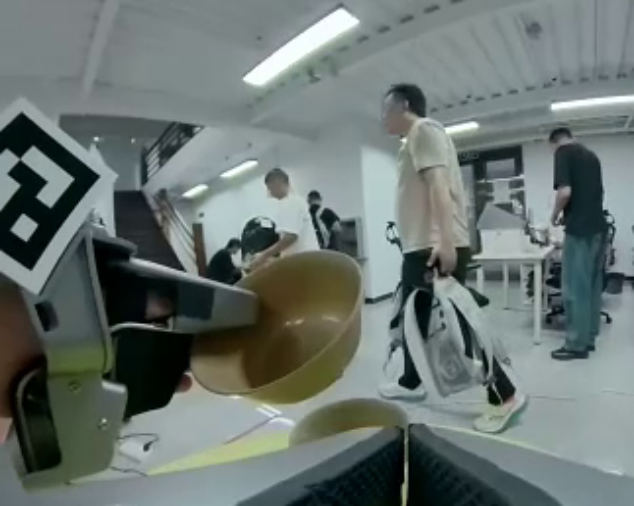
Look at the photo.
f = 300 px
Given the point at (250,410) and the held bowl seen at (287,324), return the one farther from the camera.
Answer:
The point at (250,410).
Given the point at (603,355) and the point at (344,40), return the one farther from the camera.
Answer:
The point at (344,40).
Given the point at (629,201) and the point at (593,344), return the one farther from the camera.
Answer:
The point at (629,201).
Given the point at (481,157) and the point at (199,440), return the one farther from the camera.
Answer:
The point at (481,157).
